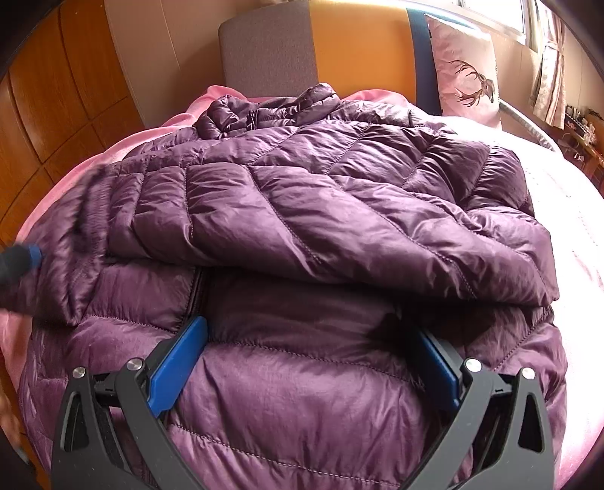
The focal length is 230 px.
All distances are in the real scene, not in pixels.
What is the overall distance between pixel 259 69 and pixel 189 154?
0.813m

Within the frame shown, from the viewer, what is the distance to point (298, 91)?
28.93 inches

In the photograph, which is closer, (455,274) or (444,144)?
(455,274)

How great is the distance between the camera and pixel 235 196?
11.8cm

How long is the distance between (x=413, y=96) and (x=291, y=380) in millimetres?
985

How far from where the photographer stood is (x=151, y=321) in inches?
4.01

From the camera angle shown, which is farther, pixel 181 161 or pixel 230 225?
pixel 181 161

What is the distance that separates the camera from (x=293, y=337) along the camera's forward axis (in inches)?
3.58

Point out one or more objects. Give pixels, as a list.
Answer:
- headboard (271,45)

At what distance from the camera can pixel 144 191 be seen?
13.7 cm

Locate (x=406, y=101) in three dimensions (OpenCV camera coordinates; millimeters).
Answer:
(374, -515, 616)

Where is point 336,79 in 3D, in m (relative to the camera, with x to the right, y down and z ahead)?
(0.143, -0.641, 0.686)

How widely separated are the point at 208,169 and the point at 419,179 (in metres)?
0.143

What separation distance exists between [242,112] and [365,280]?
27.1 cm

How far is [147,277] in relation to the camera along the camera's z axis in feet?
0.367

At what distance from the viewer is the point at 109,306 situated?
104 mm

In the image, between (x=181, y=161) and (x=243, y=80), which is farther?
(x=243, y=80)

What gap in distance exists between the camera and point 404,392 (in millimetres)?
72
